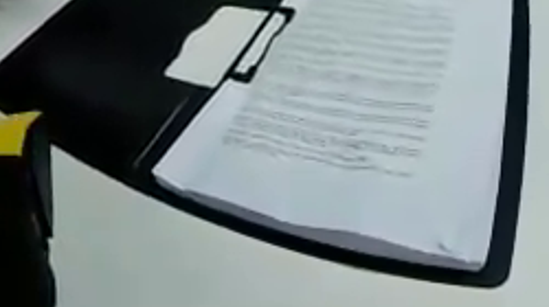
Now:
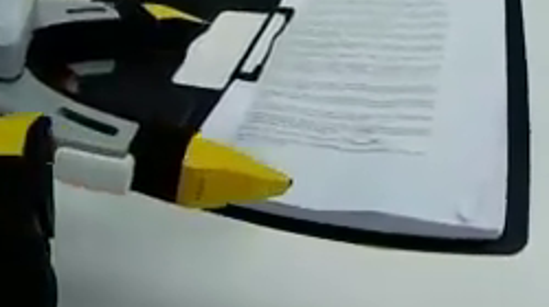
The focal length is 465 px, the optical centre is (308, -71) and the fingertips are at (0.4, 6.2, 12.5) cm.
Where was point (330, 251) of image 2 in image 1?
[309, 266]
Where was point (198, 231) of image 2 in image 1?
[179, 232]
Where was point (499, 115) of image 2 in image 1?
[494, 140]
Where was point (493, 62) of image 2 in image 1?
[493, 83]
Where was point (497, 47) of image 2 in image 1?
[499, 67]
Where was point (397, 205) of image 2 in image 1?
[378, 228]
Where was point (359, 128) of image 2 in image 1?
[348, 142]
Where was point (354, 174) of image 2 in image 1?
[338, 191]
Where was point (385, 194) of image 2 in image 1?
[367, 214]
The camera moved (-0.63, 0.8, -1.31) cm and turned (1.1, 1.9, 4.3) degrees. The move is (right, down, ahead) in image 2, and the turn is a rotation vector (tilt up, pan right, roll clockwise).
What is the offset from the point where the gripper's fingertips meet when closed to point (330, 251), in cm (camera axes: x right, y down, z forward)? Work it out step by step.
In image 1: (309, 266)
Lens distortion: too large to triangulate
Depth ≈ 21.9 cm
Right of the camera ≈ 1.3 cm
Down from the camera ≈ 18.4 cm
From the fingertips = (right, down, depth) − fingertips = (1.3, 18.4, 21.9) − (0.4, 6.2, 12.5) = (0.9, 12.2, 9.4) cm
If I closed now, would that point be between the fingertips? no
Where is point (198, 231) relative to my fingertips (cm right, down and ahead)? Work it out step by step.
In image 1: (179, 232)
Lens distortion: too large to triangulate
Depth ≈ 24.2 cm
Right of the camera ≈ -6.9 cm
Down from the camera ≈ 19.0 cm
From the fingertips = (right, down, depth) − fingertips = (-6.9, 19.0, 24.2) − (0.4, 6.2, 12.5) = (-7.3, 12.8, 11.7) cm
If I closed now, would that point be between the fingertips? no
